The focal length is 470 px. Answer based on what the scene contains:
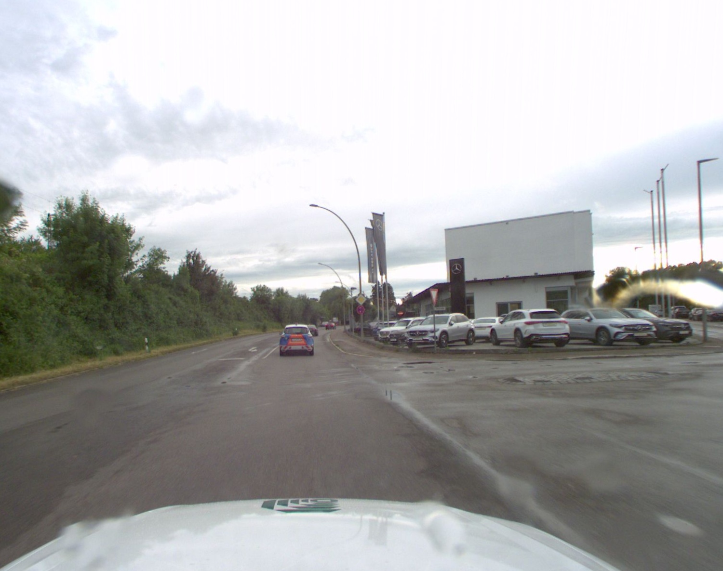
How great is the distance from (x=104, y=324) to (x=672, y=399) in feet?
88.3

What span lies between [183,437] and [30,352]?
15.5m

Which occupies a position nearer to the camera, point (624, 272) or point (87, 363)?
point (87, 363)

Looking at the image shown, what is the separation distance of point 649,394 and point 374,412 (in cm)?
525

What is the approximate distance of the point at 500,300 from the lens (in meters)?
50.4

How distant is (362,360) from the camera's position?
1988 centimetres

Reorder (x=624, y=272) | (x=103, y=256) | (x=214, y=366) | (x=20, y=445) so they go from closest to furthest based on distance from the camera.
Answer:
1. (x=20, y=445)
2. (x=214, y=366)
3. (x=103, y=256)
4. (x=624, y=272)

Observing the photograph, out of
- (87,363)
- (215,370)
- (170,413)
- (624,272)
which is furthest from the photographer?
(624,272)

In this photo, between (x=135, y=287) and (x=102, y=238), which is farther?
(x=135, y=287)

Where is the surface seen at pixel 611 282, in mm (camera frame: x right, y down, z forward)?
(21924, -50, 46051)

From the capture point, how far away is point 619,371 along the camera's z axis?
13.4m

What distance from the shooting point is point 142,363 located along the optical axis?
67.7 ft

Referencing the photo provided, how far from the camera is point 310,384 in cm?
1203

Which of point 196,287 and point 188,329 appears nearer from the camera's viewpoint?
point 188,329

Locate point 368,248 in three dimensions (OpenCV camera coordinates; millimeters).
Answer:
(256, -2807, 38194)

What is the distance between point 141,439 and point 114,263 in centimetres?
2592

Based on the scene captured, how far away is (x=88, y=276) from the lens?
27.0m

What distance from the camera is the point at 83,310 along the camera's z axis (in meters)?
24.1

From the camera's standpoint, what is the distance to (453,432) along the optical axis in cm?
670

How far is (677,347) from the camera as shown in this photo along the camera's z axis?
67.2ft

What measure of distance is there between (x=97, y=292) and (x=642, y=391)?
2732 centimetres

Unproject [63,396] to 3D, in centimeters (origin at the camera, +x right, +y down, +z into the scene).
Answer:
(-737, 268, 1039)

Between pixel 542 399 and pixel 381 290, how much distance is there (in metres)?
26.8
